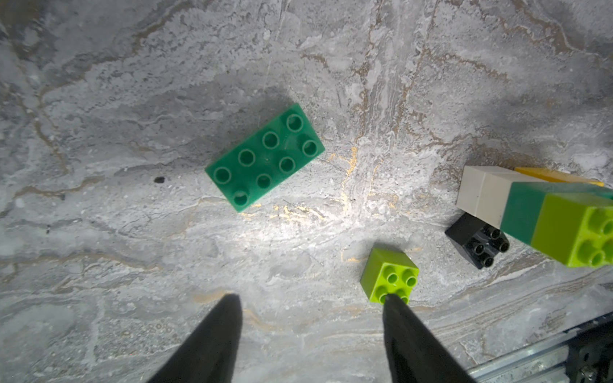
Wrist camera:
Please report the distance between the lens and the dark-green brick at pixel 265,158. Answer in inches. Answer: about 5.5 inches
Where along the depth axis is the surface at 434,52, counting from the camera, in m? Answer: about 0.154 meters
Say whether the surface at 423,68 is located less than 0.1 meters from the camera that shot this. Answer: no
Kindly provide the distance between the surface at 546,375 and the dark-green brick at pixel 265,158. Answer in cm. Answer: about 39.5 centimeters
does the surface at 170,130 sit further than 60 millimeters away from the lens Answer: yes
